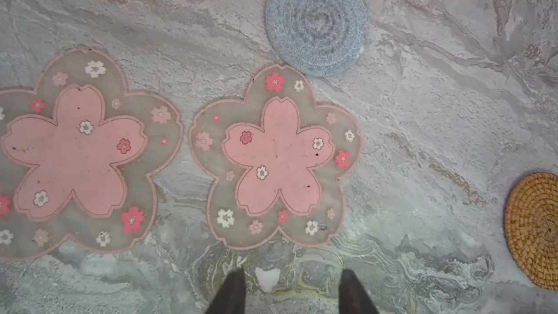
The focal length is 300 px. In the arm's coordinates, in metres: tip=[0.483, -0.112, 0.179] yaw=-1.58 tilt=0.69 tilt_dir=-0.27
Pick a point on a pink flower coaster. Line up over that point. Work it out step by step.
Pink flower coaster: pixel (70, 143)
Spot straight below the gripper: (248, 220)
Error right in the picture: about -0.140 m
Error up in the picture: about 0.058 m
Picture right, in the arm's axes = (cos(yaw), sin(yaw)) = (cos(-1.58), sin(-1.58)) = (-0.009, -1.000)
Picture up, in the arm's axes = (-sin(yaw), cos(yaw)) = (1.000, -0.009)
Move = error right * picture right + error up * picture up = -0.140 * (-0.009, -1.000) + 0.058 * (1.000, -0.009) = (0.059, 0.139) m
New position = tip + move = (0.483, -0.112) + (0.059, 0.139) = (0.542, 0.027) m
Distance to move = sqrt(0.059^2 + 0.139^2) = 0.151 m
Lined up before the move (within 0.02 m)? 0.151 >= 0.02, so no
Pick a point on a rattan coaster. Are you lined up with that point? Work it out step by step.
Rattan coaster: pixel (547, 219)
Spot straight below the gripper: (248, 220)
Error right in the picture: about 0.308 m
Error up in the picture: about -0.007 m
Picture right, in the arm's axes = (cos(yaw), sin(yaw)) = (cos(-1.58), sin(-1.58)) = (-0.009, -1.000)
Picture up, in the arm's axes = (-sin(yaw), cos(yaw)) = (1.000, -0.009)
Move = error right * picture right + error up * picture up = 0.308 * (-0.009, -1.000) + (-0.007) * (1.000, -0.009) = (-0.010, -0.308) m
New position = tip + move = (0.483, -0.112) + (-0.010, -0.308) = (0.473, -0.420) m
Distance to move = sqrt((-0.010)^2 + (-0.308)^2) = 0.308 m
Lined up (within 0.02 m)? 0.308 >= 0.02, so no
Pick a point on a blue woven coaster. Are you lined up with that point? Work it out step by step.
Blue woven coaster: pixel (317, 11)
Spot straight below the gripper: (248, 220)
Error right in the picture: about 0.061 m
Error up in the picture: about 0.182 m
Picture right, in the arm's axes = (cos(yaw), sin(yaw)) = (cos(-1.58), sin(-1.58)) = (-0.009, -1.000)
Picture up, in the arm's axes = (-sin(yaw), cos(yaw)) = (1.000, -0.009)
Move = error right * picture right + error up * picture up = 0.061 * (-0.009, -1.000) + 0.182 * (1.000, -0.009) = (0.181, -0.063) m
New position = tip + move = (0.483, -0.112) + (0.181, -0.063) = (0.664, -0.175) m
Distance to move = sqrt(0.181^2 + (-0.063)^2) = 0.192 m
Lined up (within 0.02 m)? 0.192 >= 0.02, so no
